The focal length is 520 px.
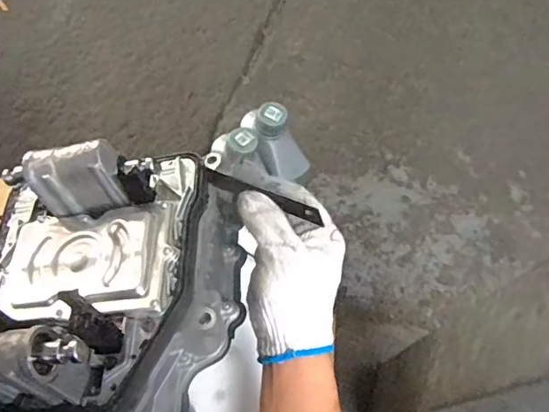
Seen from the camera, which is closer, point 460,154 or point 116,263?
point 116,263

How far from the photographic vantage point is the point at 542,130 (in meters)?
1.07

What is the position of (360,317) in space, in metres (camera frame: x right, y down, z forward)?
(0.126, 0.178, 0.836)

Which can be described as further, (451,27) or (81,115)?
(451,27)

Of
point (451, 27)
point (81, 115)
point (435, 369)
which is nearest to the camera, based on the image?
point (435, 369)

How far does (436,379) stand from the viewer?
520 mm

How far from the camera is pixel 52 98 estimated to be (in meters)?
0.95

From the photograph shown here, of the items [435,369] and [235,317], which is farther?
[435,369]

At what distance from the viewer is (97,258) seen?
1.165 ft

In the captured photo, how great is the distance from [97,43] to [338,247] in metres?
0.84

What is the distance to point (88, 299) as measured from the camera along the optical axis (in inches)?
13.06

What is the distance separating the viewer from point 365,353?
31.56 inches

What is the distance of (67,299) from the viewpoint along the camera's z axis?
29.9cm

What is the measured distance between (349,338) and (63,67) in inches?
28.92

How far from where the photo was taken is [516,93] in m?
1.11

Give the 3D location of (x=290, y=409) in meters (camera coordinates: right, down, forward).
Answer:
(0.010, 0.148, 0.370)

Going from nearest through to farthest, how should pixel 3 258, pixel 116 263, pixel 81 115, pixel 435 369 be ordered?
pixel 116 263
pixel 3 258
pixel 435 369
pixel 81 115

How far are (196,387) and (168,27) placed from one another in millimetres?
835

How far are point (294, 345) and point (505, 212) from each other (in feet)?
2.28

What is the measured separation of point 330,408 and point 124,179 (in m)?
0.22

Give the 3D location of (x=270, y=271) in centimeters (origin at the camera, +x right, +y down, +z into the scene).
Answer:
(-0.6, 4.9, 37.8)

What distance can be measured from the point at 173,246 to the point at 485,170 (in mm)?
786

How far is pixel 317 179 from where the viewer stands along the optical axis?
0.96 m
